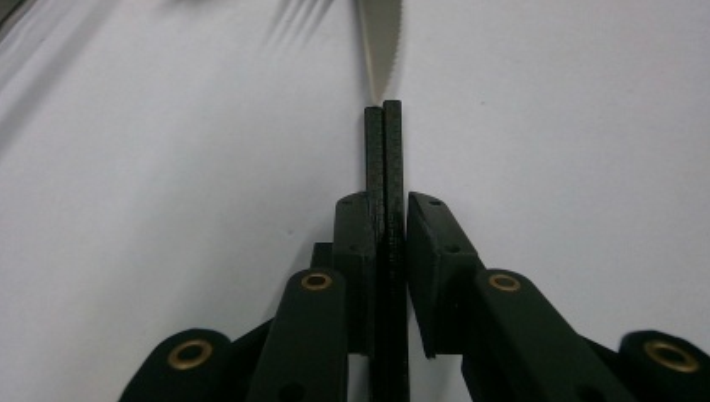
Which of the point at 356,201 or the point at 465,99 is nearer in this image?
the point at 356,201

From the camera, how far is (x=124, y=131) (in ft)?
0.422

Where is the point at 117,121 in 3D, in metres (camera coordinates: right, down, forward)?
(-0.084, -0.028, 0.130)

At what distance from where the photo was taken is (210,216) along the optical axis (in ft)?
0.388

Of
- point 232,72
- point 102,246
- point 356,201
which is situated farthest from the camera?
point 232,72

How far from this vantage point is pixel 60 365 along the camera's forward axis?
0.105 metres

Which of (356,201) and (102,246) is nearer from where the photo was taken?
(356,201)

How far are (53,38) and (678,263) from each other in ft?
0.769

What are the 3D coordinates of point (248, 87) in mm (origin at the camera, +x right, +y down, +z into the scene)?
(-39, -41, 133)

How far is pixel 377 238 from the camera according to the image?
9.5cm

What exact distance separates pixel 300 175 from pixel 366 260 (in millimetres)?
56

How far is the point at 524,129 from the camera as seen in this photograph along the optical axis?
12.7 centimetres

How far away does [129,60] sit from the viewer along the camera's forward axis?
0.138 m

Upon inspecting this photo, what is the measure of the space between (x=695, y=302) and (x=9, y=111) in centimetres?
23.6

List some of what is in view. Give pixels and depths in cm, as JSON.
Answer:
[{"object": "serrated blade", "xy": [378, 39], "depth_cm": 13.2}]

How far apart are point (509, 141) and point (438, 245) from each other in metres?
0.068

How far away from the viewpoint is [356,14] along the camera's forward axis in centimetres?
14.3

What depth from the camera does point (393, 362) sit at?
0.085 meters
